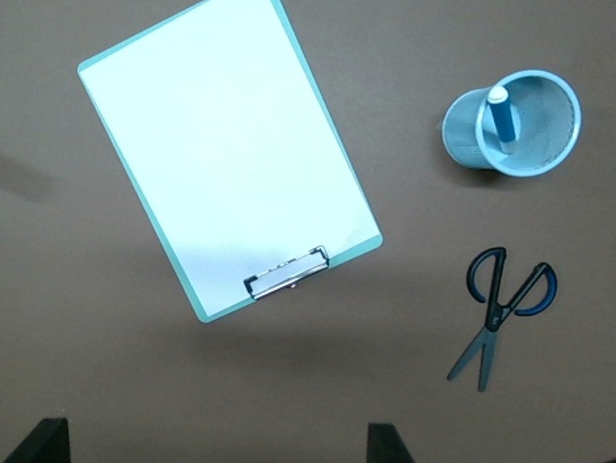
In the left-right direction, the blue marker at pixel (501, 117) is displaced from the claw by 9.1 inches right.
In the pointing direction, the distance still to close between the jaws and the blue marker at pixel (501, 117) is 11.7 inches.
In tool coordinates, the vertical delta from the gripper's pointing axis to the blue marker at pixel (501, 117) is 5.6 inches up.
